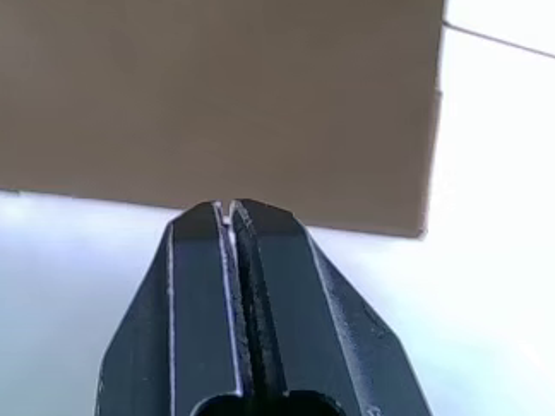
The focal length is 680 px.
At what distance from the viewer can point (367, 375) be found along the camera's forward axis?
6.7cm

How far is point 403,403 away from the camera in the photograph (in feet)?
0.215

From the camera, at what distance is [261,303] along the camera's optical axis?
72mm

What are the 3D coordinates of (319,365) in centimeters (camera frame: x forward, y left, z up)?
(6.5, -0.4, -1.5)

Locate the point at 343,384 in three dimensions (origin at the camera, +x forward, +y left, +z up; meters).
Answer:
(0.064, -0.006, -0.016)

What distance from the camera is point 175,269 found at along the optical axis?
0.245 ft

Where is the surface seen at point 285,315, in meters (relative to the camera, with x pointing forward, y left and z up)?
(0.069, -0.001, -0.011)

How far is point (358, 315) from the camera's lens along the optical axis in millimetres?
73

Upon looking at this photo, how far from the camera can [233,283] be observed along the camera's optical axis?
3.00 inches

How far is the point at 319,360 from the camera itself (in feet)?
0.216

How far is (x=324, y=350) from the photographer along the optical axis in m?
0.067

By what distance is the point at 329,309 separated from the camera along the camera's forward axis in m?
0.071

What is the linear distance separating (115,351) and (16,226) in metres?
0.198
